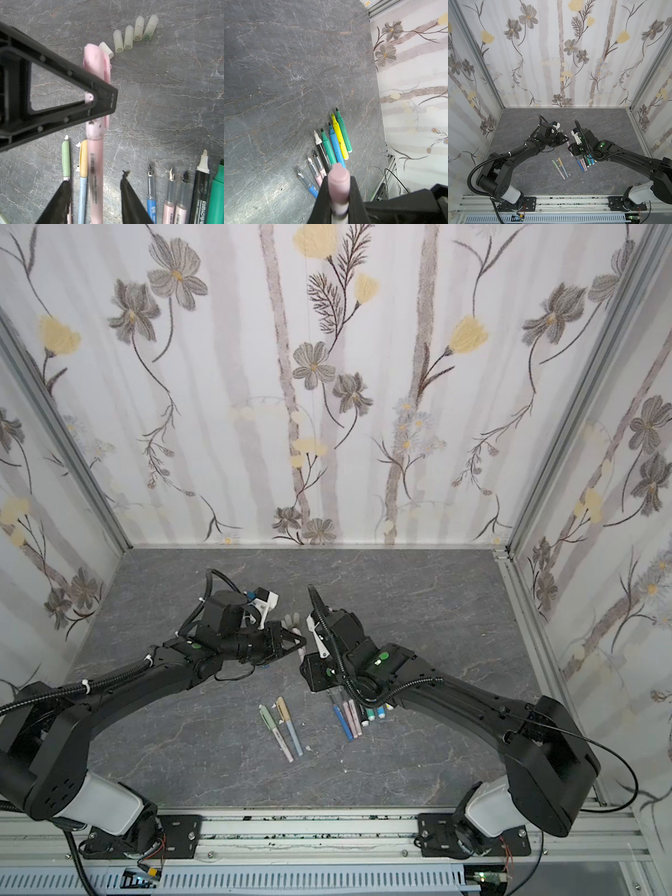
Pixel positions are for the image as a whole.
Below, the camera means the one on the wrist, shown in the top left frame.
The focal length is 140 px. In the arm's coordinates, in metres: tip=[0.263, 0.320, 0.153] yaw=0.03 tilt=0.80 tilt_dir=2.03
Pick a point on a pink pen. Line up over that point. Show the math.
Pink pen: at (94, 161)
Spot straight below the gripper: (95, 186)
Gap right in the picture ≈ 0.001 m
Gap up in the picture ≈ 0.016 m
Picture right, in the arm's axes = (cos(yaw), sin(yaw)) = (cos(0.03), sin(0.03)) = (1.000, 0.030)
Picture up, in the arm's axes = (-sin(yaw), cos(yaw)) = (-0.030, 1.000)
Move = gap right × picture right + gap up × picture up = 0.001 × (1.000, 0.030) + 0.016 × (-0.030, 1.000) = (0.001, 0.016) m
Goal = tip + move = (0.263, 0.320) + (0.001, 0.016) = (0.264, 0.336) m
Length of the move = √(0.001² + 0.016²) = 0.016 m
Lined up already (within 0.02 m)? 0.016 < 0.02, so yes
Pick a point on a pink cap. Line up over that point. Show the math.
Pink cap: at (94, 63)
Spot straight below the gripper: (95, 186)
Gap right in the picture ≈ 0.012 m
Gap up in the picture ≈ 0.073 m
Picture right, in the arm's axes = (cos(yaw), sin(yaw)) = (cos(0.03), sin(0.03)) = (1.000, 0.030)
Picture up, in the arm's axes = (-sin(yaw), cos(yaw)) = (-0.030, 1.000)
Move = gap right × picture right + gap up × picture up = 0.012 × (1.000, 0.030) + 0.073 × (-0.030, 1.000) = (0.010, 0.073) m
Goal = tip + move = (0.263, 0.320) + (0.010, 0.073) = (0.273, 0.393) m
Length of the move = √(0.010² + 0.073²) = 0.074 m
Lined up already (within 0.02 m)? 0.074 ≥ 0.02, so no
